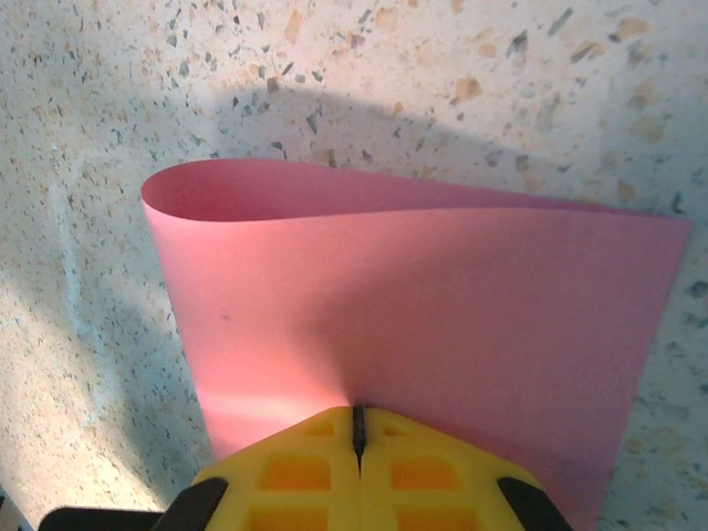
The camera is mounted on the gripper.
the point at <372, 273>/the point at <521, 133> farther from lens = The point at <372, 273>.
est. distance the point at <253, 103> to the point at <12, 227> = 0.167 m.
the point at <522, 488> depth estimate = 0.060 m.
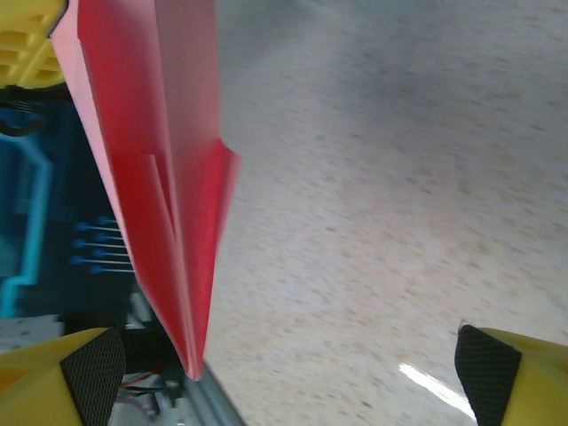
the point at <519, 216>/the point at <395, 219> farther from lens = The point at <395, 219>.
est. distance the point at <519, 216> to the point at <327, 155> = 0.141 m.
the point at <327, 155> depth estimate = 0.260 m.
